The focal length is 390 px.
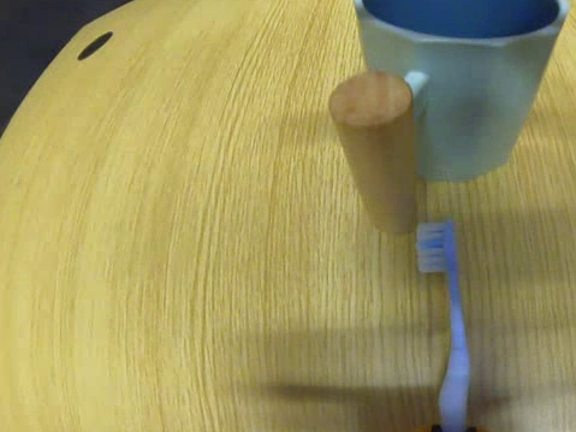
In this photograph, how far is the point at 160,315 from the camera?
8.55 inches

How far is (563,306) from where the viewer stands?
0.138m

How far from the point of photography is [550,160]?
168 millimetres

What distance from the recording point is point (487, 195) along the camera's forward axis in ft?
0.568

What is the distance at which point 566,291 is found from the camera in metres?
0.140

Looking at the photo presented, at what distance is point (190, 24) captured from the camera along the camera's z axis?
1.123 ft
